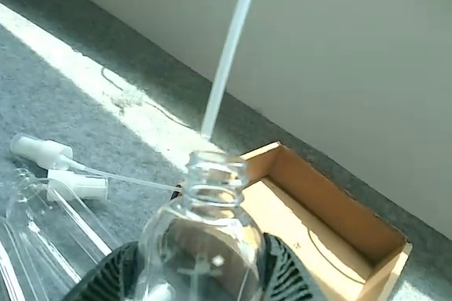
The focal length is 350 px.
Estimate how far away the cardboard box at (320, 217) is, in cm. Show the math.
Physical size ≈ 16.5 cm
Edges: (265, 146), (385, 300)
Size in pixels = √((385 − 265)² + (300 − 146)²) = 195 px
Depth = focal length × physical size / size in pixels = 350 × 16.5 / 195 = 29.6 cm
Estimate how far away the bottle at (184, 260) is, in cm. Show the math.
Physical size ≈ 4.1 cm
Edges: (137, 256), (262, 269)
Size in pixels = √((262 − 137)² + (269 − 256)²) = 126 px
Depth = focal length × physical size / size in pixels = 350 × 4.1 / 126 = 11.4 cm
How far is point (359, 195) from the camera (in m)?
0.419
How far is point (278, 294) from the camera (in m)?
0.096
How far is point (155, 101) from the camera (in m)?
0.408
